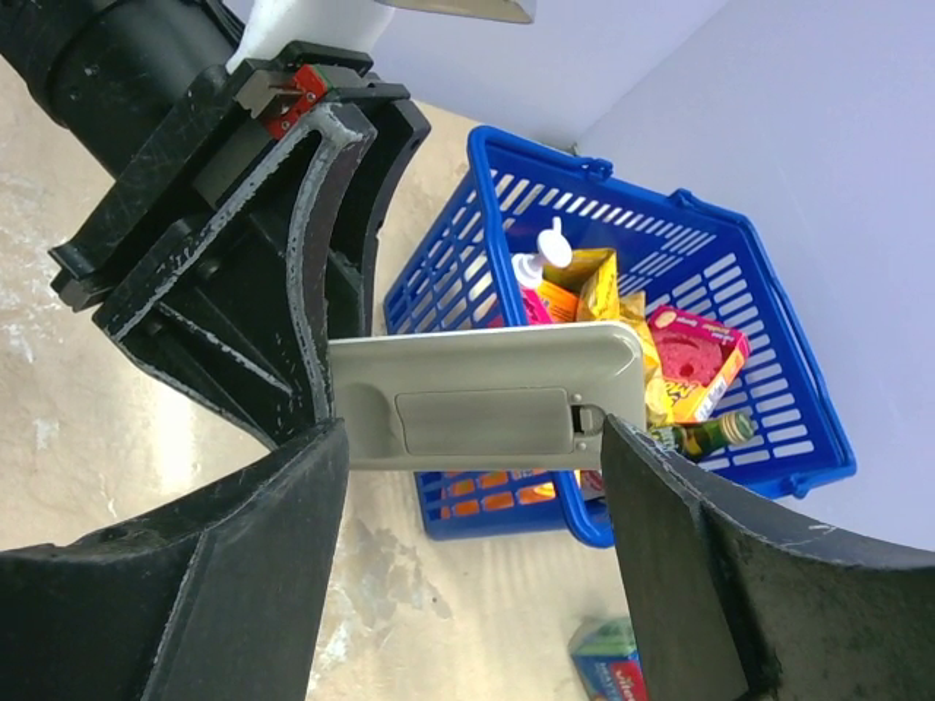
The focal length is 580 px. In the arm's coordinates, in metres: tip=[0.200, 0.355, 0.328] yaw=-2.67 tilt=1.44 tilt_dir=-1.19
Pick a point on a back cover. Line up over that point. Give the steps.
Back cover: pixel (482, 419)
Where the gripper would land: (197, 588)
Gap right in the picture: about 0.017 m
Gap up in the picture: about 0.015 m
Picture right, in the arm's axes = (cos(yaw), sin(yaw)) = (cos(-2.67), sin(-2.67)) = (-0.891, -0.454)
Picture up, in the arm's axes = (-sin(yaw), cos(yaw)) = (0.454, -0.891)
Move = gap right * picture right + gap up * picture up = 0.017 * (-0.891, -0.454) + 0.015 * (0.454, -0.891) = (-0.008, -0.021) m
New position = tip + move = (0.200, 0.355) + (-0.008, -0.021) = (0.192, 0.334) m
Length of the move = sqrt((-0.008)^2 + (-0.021)^2) = 0.022 m
Lined up already (within 0.02 m)? 0.022 >= 0.02, so no
